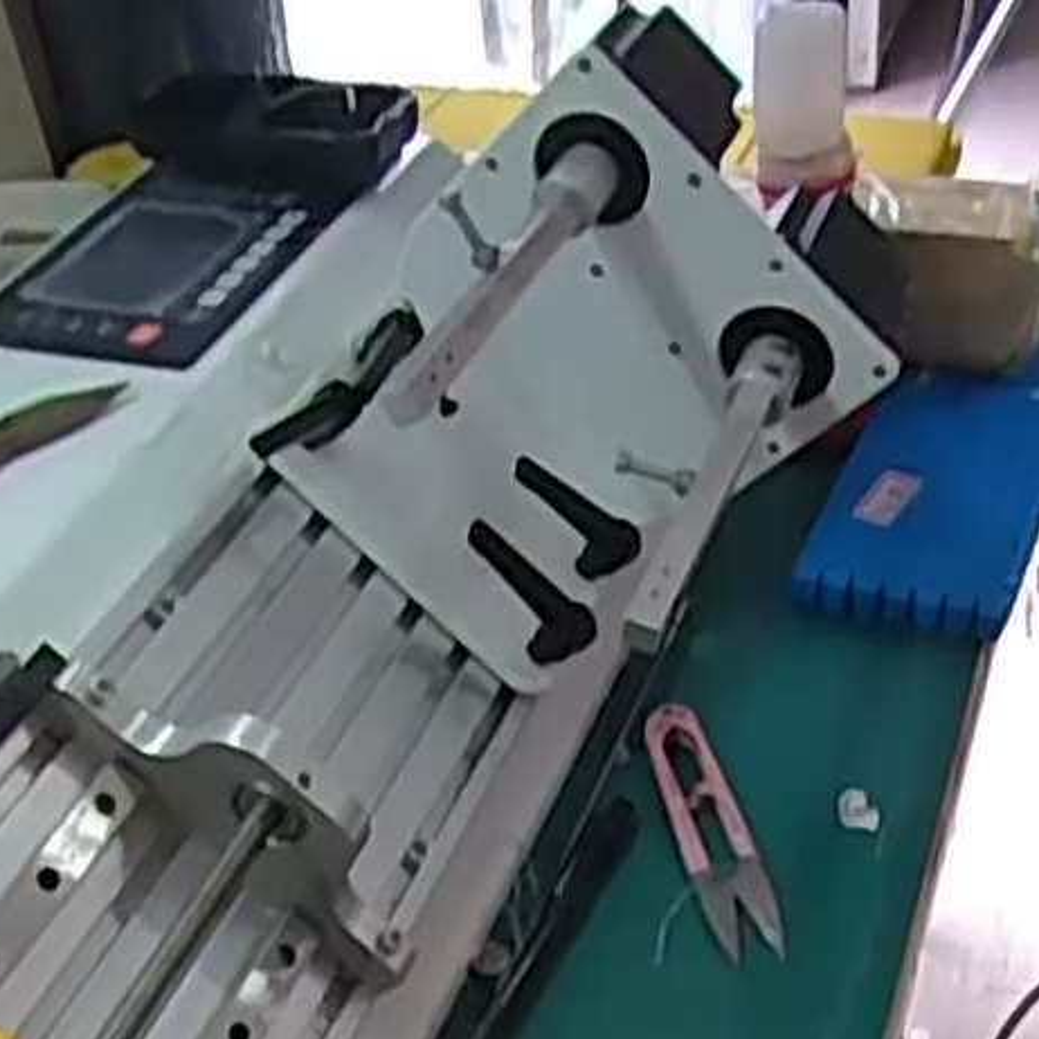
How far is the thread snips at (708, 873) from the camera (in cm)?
51.7
